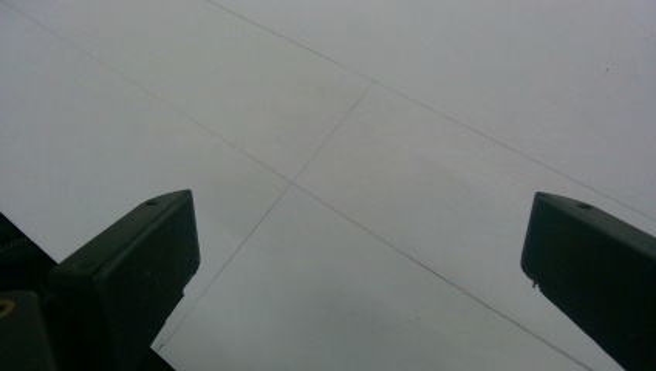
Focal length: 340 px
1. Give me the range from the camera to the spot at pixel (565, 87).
about 224 millimeters
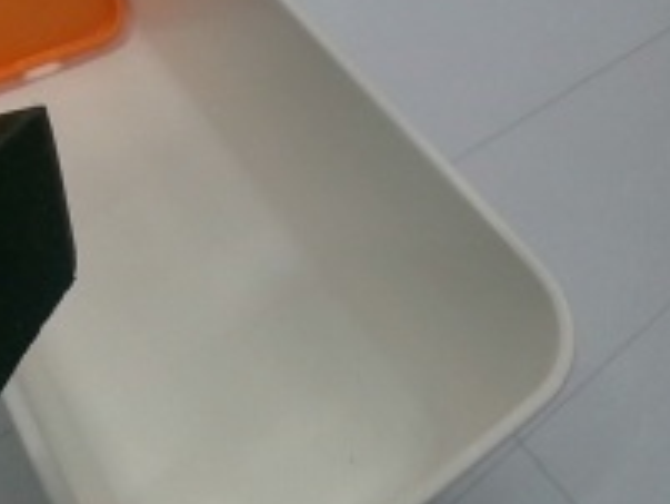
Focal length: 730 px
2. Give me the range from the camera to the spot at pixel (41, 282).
about 86 millimeters
